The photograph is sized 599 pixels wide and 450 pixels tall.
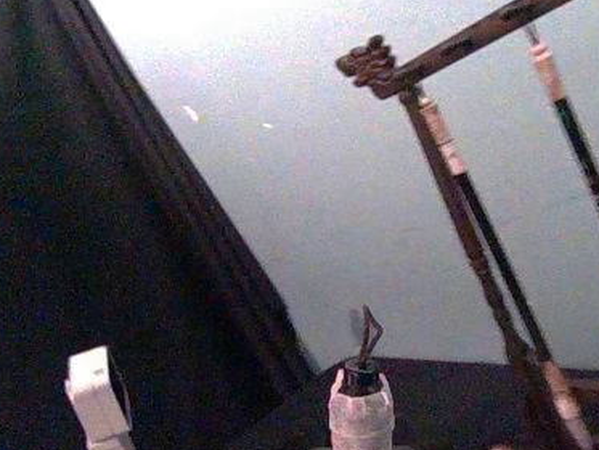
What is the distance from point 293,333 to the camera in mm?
1096

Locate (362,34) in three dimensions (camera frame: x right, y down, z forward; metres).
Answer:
(0.063, -0.190, 0.642)

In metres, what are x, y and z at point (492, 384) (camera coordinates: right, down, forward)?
(0.209, 0.173, 0.667)

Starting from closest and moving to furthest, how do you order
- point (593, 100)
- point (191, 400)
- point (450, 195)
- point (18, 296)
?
point (450, 195) < point (593, 100) < point (18, 296) < point (191, 400)

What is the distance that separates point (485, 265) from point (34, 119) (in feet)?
2.632

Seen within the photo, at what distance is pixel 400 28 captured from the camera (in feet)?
1.968

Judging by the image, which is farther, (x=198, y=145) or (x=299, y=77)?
(x=198, y=145)

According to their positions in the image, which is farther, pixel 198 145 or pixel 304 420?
pixel 198 145

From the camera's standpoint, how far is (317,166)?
2.679 ft

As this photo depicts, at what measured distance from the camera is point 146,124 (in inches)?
41.84

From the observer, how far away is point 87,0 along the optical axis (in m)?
1.065

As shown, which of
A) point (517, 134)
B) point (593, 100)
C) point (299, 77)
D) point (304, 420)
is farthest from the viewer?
point (304, 420)

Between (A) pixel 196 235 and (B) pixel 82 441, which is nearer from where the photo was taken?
(B) pixel 82 441

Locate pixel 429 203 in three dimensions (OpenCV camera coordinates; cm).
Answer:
(14.2, -2.3, 68.5)

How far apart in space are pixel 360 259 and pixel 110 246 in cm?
41.0

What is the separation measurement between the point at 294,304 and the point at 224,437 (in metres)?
0.246

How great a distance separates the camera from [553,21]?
48.0cm

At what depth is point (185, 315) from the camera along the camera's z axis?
1034 mm

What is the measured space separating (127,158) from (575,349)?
74.2 centimetres

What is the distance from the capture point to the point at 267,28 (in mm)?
756

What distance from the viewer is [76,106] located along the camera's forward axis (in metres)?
1.029

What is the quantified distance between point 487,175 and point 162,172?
0.603 m

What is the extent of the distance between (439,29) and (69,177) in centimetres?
65.1
